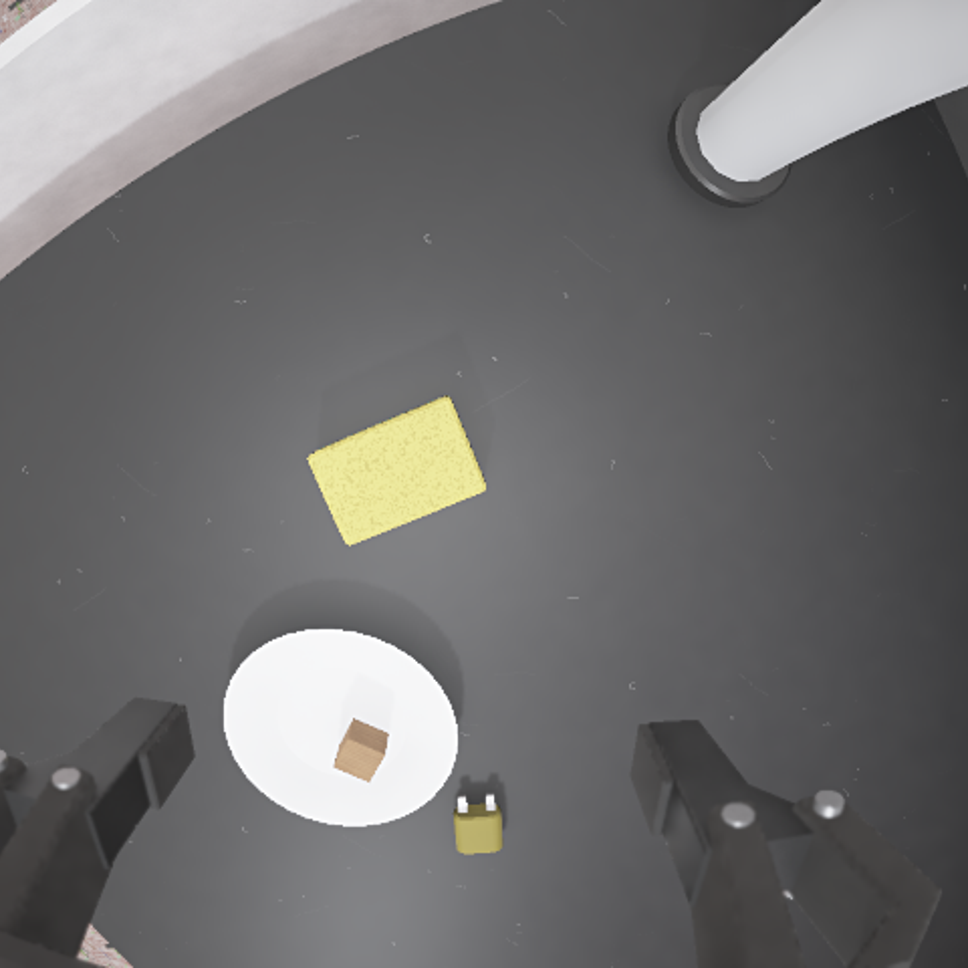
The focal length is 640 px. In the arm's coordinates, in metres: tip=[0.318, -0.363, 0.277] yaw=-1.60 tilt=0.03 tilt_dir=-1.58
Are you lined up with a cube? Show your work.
Cube: pixel (361, 751)
Where the gripper would land: (438, 473)
Error right in the picture ≈ -0.054 m
Error up in the picture ≈ -0.200 m
Picture right, in the arm's axes = (cos(yaw), sin(yaw)) = (cos(-1.60), sin(-1.60)) = (-0.029, -1.000)
Picture up, in the arm's axes = (-sin(yaw), cos(yaw)) = (1.000, -0.029)
Move = error right × picture right + error up × picture up = -0.054 × (-0.029, -1.000) + (-0.200) × (1.000, -0.029) = (-0.198, 0.060) m
Goal = tip + move = (0.318, -0.363) + (-0.198, 0.060) = (0.120, -0.303) m
Distance to move = √((-0.198)² + 0.060²) = 0.207 m
Lined up (within 0.02 m)? 0.207 ≥ 0.02, so no
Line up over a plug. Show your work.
Plug: pixel (478, 825)
Where the gripper would land: (438, 473)
Error right in the picture ≈ 0.031 m
Error up in the picture ≈ -0.282 m
Picture right, in the arm's axes = (cos(yaw), sin(yaw)) = (cos(-1.60), sin(-1.60)) = (-0.029, -1.000)
Picture up, in the arm's axes = (-sin(yaw), cos(yaw)) = (1.000, -0.029)
Move = error right × picture right + error up × picture up = 0.031 × (-0.029, -1.000) + (-0.282) × (1.000, -0.029) = (-0.283, -0.023) m
Goal = tip + move = (0.318, -0.363) + (-0.283, -0.023) = (0.035, -0.386) m
Distance to move = √((-0.283)² + (-0.023)²) = 0.284 m
Lined up before the move (within 0.02 m)? 0.284 ≥ 0.02, so no
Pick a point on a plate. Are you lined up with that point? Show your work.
Plate: pixel (315, 712)
Where the gripper would land: (438, 473)
Error right in the picture ≈ -0.093 m
Error up in the picture ≈ -0.188 m
Picture right, in the arm's axes = (cos(yaw), sin(yaw)) = (cos(-1.60), sin(-1.60)) = (-0.029, -1.000)
Picture up, in the arm's axes = (-sin(yaw), cos(yaw)) = (1.000, -0.029)
Move = error right × picture right + error up × picture up = -0.093 × (-0.029, -1.000) + (-0.188) × (1.000, -0.029) = (-0.185, 0.098) m
Goal = tip + move = (0.318, -0.363) + (-0.185, 0.098) = (0.133, -0.265) m
Distance to move = √((-0.185)² + 0.098²) = 0.209 m
Lined up (within 0.02 m)? 0.209 ≥ 0.02, so no
